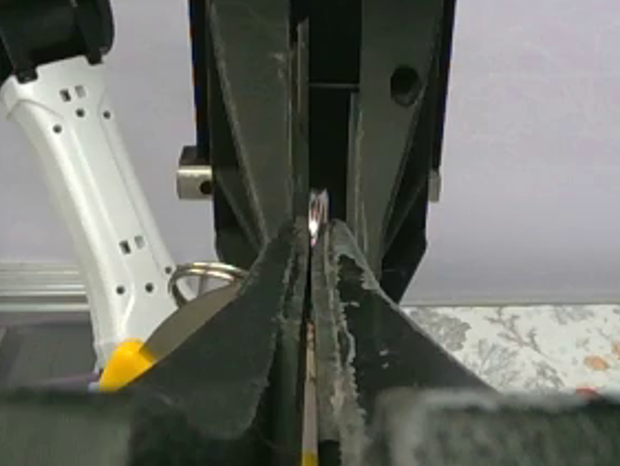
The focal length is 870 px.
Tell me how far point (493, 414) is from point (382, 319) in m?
0.07

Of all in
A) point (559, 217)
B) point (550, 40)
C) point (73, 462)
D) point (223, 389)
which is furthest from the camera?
point (559, 217)

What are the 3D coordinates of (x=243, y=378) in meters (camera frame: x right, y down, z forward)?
(-0.006, 0.014, 0.084)

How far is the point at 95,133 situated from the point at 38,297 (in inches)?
14.10

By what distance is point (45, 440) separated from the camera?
3.5cm

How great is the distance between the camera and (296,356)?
9.4cm

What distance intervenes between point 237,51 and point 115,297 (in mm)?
361

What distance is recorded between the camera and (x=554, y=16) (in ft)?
2.54

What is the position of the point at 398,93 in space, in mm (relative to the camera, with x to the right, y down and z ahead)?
(22, -35, 212)

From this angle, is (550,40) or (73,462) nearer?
(73,462)

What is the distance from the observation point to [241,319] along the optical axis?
0.331ft

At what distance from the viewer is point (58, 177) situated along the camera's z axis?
0.54 meters

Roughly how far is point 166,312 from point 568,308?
1.480 feet

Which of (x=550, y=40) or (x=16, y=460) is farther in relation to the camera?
(x=550, y=40)

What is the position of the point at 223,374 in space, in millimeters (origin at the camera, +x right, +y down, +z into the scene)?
(-8, 13, 85)

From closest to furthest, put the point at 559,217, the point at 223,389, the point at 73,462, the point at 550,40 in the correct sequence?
the point at 73,462 → the point at 223,389 → the point at 550,40 → the point at 559,217

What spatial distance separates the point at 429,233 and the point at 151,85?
0.32 meters

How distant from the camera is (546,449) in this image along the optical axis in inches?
1.34

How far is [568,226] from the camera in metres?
0.89

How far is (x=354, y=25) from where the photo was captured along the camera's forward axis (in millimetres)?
219

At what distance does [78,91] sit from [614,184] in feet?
1.83

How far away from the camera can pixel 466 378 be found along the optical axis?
3.27 inches
